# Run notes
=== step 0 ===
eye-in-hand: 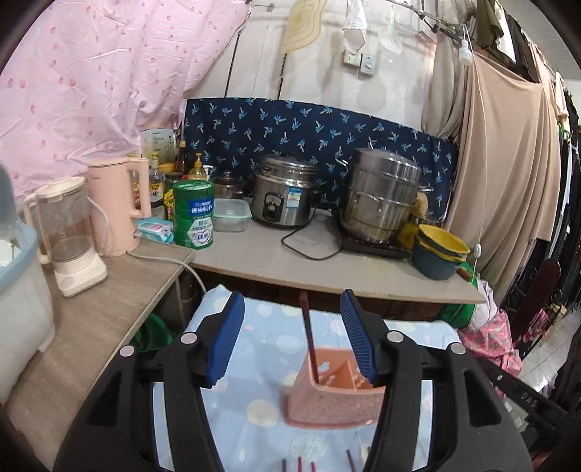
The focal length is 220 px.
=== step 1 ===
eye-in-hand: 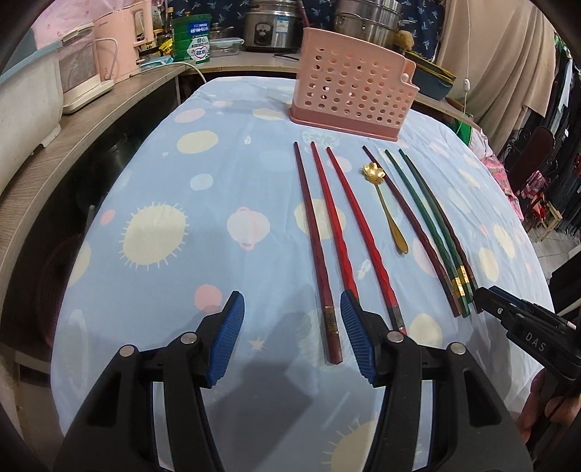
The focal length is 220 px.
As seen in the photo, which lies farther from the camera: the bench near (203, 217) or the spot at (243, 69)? Between the bench near (203, 217) and the spot at (243, 69), the greater distance from the camera belongs to the spot at (243, 69).
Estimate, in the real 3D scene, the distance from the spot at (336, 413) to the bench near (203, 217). The real-world distance between the spot at (336, 413) and the bench near (203, 217) is approximately 17.7 centimetres.
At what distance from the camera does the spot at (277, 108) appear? From where the picture was taken, the spot at (277, 108) is about 31.8 centimetres away.
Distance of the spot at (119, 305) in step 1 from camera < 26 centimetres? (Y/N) Y.
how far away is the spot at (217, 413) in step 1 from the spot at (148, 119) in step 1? As the crow flies, the spot at (148, 119) in step 1 to the spot at (217, 413) in step 1 is 70.2 centimetres.
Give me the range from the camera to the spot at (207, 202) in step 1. The spot at (207, 202) in step 1 lies at roughly 18.7 centimetres from the camera.
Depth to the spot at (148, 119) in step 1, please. The image puts the spot at (148, 119) in step 1 at a depth of 49.1 centimetres.
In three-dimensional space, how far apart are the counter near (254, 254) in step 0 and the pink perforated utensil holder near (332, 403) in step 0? The counter near (254, 254) in step 0 and the pink perforated utensil holder near (332, 403) in step 0 sit about 50.0 centimetres from each other.
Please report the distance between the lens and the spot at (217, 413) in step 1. The z-distance from the camera to the spot at (217, 413) in step 1 is 9.6 centimetres.
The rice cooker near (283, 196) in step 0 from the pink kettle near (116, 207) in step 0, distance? The rice cooker near (283, 196) in step 0 and the pink kettle near (116, 207) in step 0 are 54.8 centimetres apart.
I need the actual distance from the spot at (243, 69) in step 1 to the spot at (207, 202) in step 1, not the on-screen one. As the crow flies, the spot at (243, 69) in step 1 to the spot at (207, 202) in step 1 is 53.8 centimetres.
